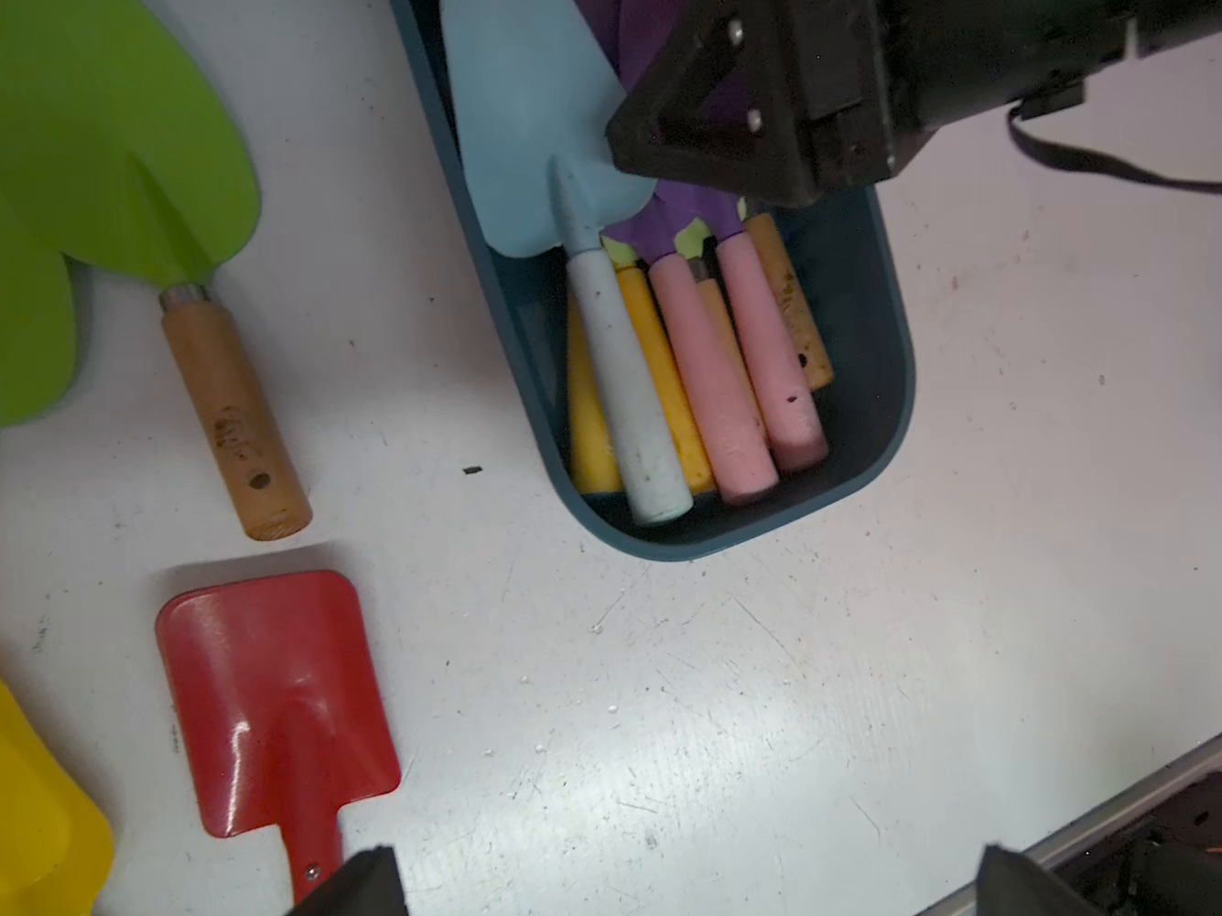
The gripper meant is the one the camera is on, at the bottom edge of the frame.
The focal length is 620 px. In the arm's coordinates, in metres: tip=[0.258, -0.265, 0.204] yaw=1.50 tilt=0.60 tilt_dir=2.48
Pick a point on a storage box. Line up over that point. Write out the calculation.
Storage box: pixel (837, 238)
Where the gripper would land: (533, 669)
Error right in the picture ≈ 0.129 m
Error up in the picture ≈ 0.181 m
Picture right, in the arm's axes = (cos(yaw), sin(yaw)) = (cos(1.50), sin(1.50)) = (0.071, 0.997)
Picture up, in the arm's axes = (-sin(yaw), cos(yaw)) = (-0.997, 0.071)
Move = error right × picture right + error up × picture up = 0.129 × (0.071, 0.997) + 0.181 × (-0.997, 0.071) = (-0.171, 0.141) m
New position = tip + move = (0.258, -0.265) + (-0.171, 0.141) = (0.087, -0.124) m
Distance to move = √((-0.171)² + 0.141²) = 0.222 m
Lined up before moving (within 0.02 m)? 0.222 ≥ 0.02, so no
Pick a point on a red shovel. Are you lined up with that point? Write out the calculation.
Red shovel: pixel (275, 692)
Where the gripper would land: (533, 669)
Error right in the picture ≈ -0.096 m
Error up in the picture ≈ 0.000 m
Picture right, in the arm's axes = (cos(yaw), sin(yaw)) = (cos(1.50), sin(1.50)) = (0.071, 0.997)
Picture up, in the arm's axes = (-sin(yaw), cos(yaw)) = (-0.997, 0.071)
Move = error right × picture right + error up × picture up = -0.096 × (0.071, 0.997) + 0.000 × (-0.997, 0.071) = (-0.007, -0.096) m
New position = tip + move = (0.258, -0.265) + (-0.007, -0.096) = (0.251, -0.361) m
Distance to move = √((-0.007)² + (-0.096)²) = 0.096 m
Lined up (within 0.02 m)? 0.096 ≥ 0.02, so no
